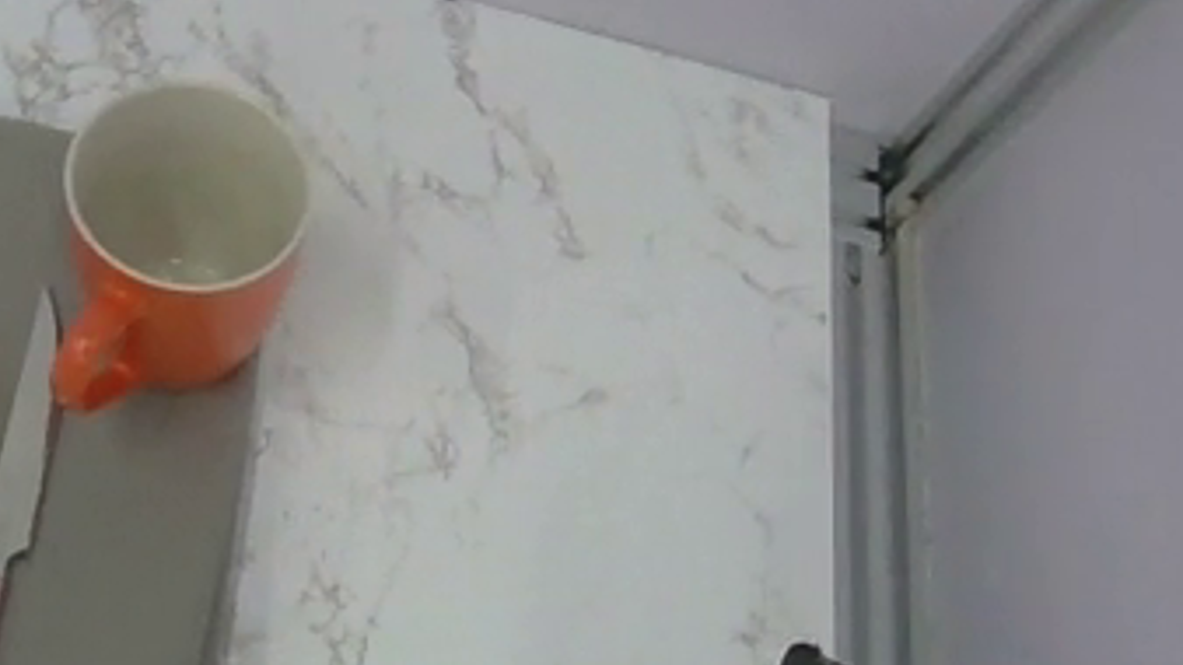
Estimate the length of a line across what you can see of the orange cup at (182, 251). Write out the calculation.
Physical span ≈ 10.7 cm
Opposite edges: (175, 385), (191, 84)
Apparent span = √((191 − 175)² + (385 − 84)²) = 301 px
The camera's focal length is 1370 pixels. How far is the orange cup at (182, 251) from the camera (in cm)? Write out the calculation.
Distance = focal length × physical span ÷ apparent span = 1370 × 10.7 ÷ 301 = 48.7 cm
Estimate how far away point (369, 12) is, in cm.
63.6
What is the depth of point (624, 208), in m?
0.628
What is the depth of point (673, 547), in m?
0.568
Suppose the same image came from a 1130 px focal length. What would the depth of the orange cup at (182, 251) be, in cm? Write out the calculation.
Distance = focal length × physical span ÷ apparent span = 1130 × 10.7 ÷ 301 = 40.2 cm
